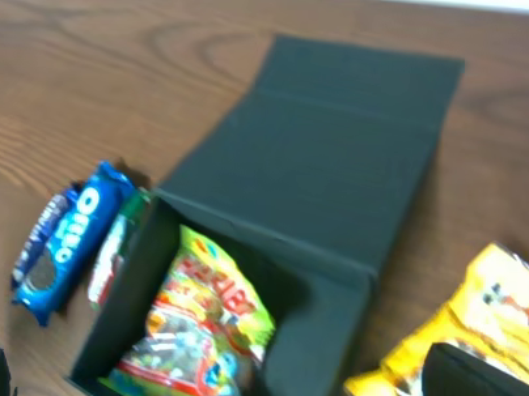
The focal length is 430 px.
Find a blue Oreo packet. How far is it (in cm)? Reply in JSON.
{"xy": [58, 259], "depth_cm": 45.3}
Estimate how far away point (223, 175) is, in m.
0.38
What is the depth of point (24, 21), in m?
0.68
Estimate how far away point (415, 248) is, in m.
0.37
